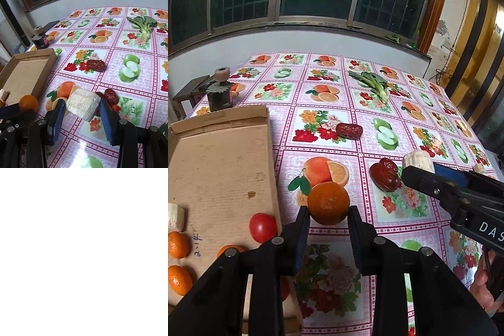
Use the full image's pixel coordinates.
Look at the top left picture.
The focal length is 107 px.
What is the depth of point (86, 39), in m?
0.365
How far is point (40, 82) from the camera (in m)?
0.251
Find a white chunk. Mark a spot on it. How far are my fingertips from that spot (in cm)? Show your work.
Where the fingertips would meet: at (82, 103), depth ≈ 12.9 cm
White chunk: at (82, 105), depth ≈ 10.5 cm
Ahead = object depth - fingertip depth = 10.5 - 12.9 = -2.4 cm
Right of the fingertips ≈ 0.0 cm
Down from the fingertips ≈ -0.5 cm
Straight-line distance = √(ahead² + right² + down²) = √((-2.4)² + 0.0² + (-0.5)²) = 2.5 cm
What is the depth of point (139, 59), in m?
0.236
